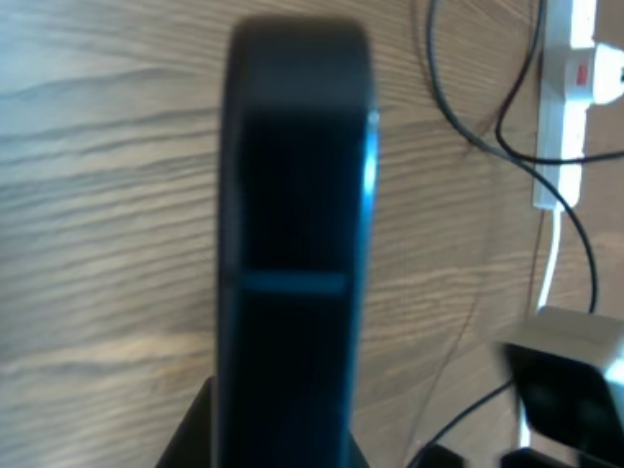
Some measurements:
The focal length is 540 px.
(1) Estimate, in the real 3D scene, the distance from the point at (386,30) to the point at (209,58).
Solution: 14.2 cm.
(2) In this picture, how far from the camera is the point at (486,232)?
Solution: 48.4 cm.
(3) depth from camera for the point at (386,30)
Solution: 33.9 cm.
